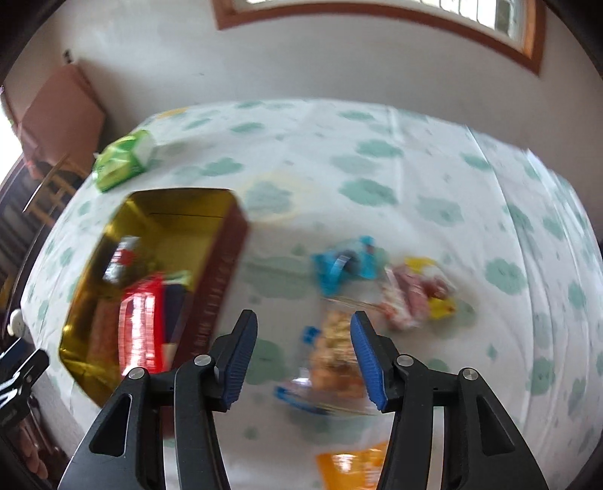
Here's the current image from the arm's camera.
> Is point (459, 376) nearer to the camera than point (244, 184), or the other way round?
point (459, 376)
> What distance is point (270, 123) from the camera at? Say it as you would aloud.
thirty-seven centimetres
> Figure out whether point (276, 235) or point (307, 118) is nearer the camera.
point (276, 235)
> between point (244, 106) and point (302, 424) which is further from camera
point (244, 106)
